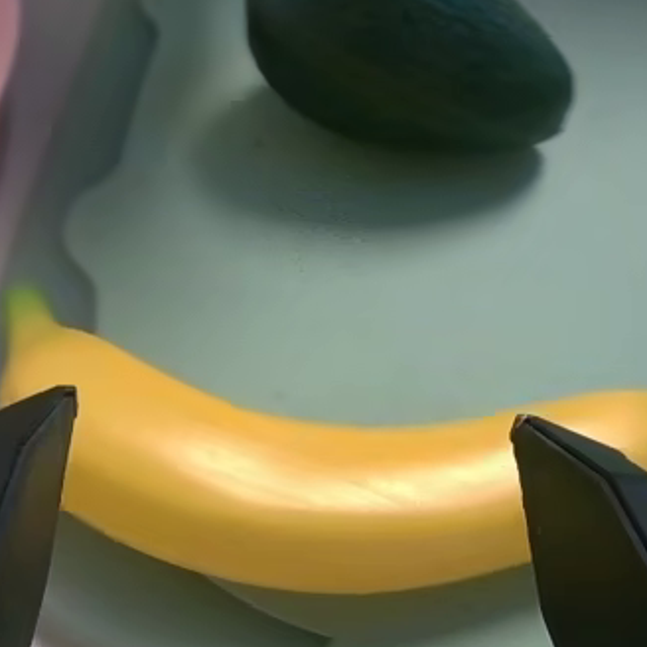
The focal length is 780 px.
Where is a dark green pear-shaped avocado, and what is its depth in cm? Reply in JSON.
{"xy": [385, 34], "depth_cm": 18.9}
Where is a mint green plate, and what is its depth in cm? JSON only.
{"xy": [306, 275], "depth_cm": 20.8}
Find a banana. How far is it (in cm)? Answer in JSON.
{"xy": [237, 494], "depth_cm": 14.7}
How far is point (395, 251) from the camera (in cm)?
21.1
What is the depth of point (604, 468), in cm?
9.9
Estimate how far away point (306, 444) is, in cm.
15.4
